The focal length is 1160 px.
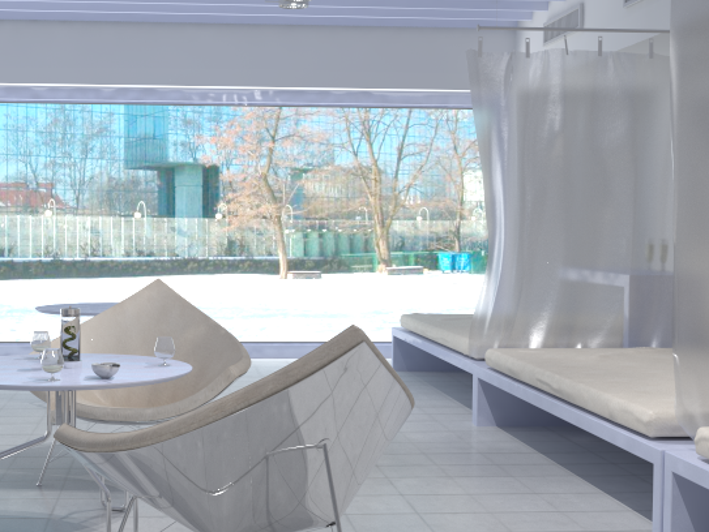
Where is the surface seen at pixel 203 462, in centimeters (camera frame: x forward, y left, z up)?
(264, 35, -45)

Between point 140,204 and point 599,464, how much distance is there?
6.06 m

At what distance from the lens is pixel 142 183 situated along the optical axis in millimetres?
10046

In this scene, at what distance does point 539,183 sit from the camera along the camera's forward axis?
5.87 metres

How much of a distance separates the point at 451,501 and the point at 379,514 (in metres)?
0.34

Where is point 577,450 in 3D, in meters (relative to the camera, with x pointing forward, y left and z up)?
(5.22, -0.98, -0.82)

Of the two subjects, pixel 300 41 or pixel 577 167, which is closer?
pixel 577 167

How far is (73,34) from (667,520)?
5.96 metres

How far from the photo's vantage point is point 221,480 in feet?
8.79

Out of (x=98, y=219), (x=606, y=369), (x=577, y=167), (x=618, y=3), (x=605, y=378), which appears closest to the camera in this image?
(x=605, y=378)

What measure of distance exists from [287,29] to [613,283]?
11.7ft

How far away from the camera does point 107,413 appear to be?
4.22 metres

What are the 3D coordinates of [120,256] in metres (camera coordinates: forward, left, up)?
(10.04, 2.05, 0.09)

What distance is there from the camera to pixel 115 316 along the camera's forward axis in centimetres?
480

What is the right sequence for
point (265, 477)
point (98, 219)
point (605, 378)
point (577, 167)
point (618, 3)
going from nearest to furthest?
point (265, 477), point (605, 378), point (577, 167), point (618, 3), point (98, 219)

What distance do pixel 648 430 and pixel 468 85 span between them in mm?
5195

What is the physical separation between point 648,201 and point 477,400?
1.32 metres

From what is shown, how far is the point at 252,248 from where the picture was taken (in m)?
10.2

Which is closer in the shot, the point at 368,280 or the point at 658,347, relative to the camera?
the point at 658,347

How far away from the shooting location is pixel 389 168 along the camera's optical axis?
10389mm

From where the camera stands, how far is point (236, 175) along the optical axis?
10182 millimetres

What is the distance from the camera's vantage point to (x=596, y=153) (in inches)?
233

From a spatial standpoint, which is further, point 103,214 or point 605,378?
point 103,214
